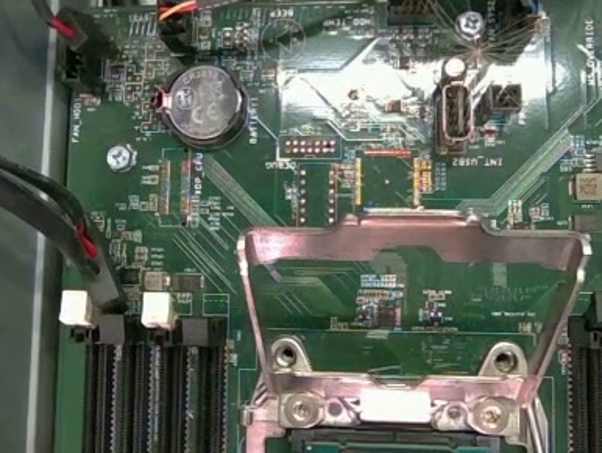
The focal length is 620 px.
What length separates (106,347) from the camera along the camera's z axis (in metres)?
0.161

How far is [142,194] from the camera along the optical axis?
0.555 feet

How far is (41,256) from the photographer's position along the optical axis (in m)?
0.164

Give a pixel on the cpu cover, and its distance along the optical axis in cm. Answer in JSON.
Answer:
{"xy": [400, 378], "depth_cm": 15.7}

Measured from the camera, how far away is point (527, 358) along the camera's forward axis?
155 mm

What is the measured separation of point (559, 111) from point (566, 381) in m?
0.068

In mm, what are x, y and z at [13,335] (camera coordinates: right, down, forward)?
(-71, 27, 153)

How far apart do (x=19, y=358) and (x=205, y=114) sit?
3.06 inches

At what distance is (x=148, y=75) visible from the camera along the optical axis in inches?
6.76

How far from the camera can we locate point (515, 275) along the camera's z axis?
0.157 meters

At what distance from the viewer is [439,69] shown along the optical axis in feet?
0.536

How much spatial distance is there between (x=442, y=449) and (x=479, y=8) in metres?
0.112

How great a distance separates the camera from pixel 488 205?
15.9cm

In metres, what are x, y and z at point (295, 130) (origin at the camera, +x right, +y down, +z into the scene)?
(-0.001, -0.026, 0.166)
